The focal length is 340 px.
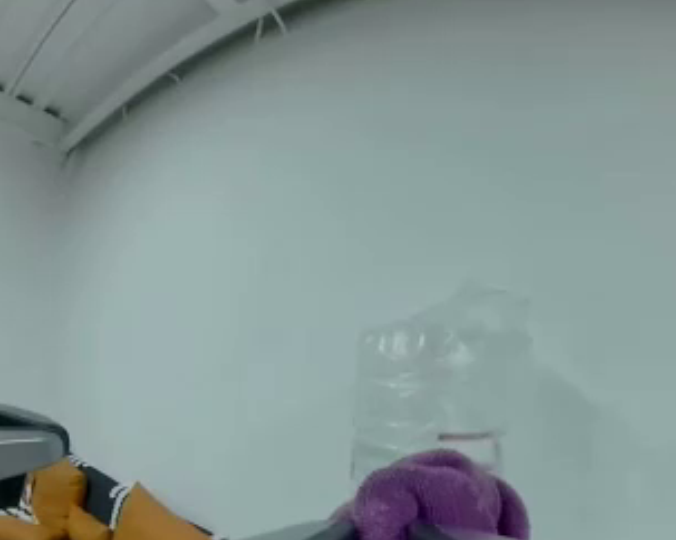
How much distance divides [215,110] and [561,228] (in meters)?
1.591

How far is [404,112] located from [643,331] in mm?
924

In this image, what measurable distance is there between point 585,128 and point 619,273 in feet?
1.388

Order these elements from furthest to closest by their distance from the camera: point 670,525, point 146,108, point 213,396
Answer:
point 146,108 → point 213,396 → point 670,525

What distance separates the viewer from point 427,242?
2.899 feet

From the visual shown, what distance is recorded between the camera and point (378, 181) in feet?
3.366

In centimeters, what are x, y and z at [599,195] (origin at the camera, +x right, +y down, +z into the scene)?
(62.5, -22.1, 70.3)

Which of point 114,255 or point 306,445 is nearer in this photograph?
point 306,445

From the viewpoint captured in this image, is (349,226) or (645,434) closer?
(645,434)

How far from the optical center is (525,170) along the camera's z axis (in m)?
0.817

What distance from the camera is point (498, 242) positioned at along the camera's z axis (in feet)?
2.590

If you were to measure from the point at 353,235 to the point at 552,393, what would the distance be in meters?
0.681

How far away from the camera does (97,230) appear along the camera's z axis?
6.363 ft

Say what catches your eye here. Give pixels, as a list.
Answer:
- bottle (436, 384)

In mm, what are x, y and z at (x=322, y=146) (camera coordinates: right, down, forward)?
(-59, -427, 1192)

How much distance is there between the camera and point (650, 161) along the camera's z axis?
0.662 m

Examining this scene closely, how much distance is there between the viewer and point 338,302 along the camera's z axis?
3.148ft

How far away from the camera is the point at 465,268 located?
2.652ft
